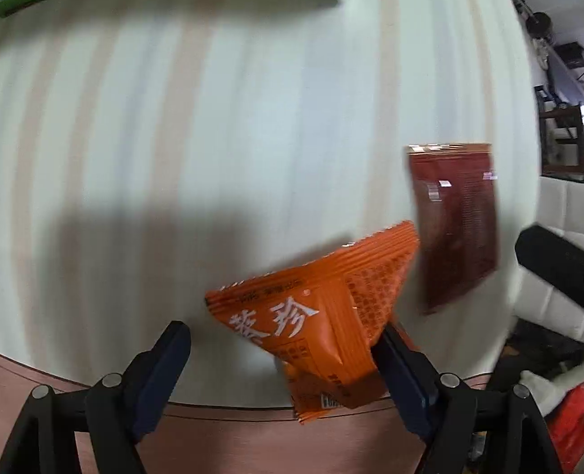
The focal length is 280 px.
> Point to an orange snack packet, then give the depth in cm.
(313, 330), 9.7 cm
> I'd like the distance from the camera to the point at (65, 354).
11.1 cm
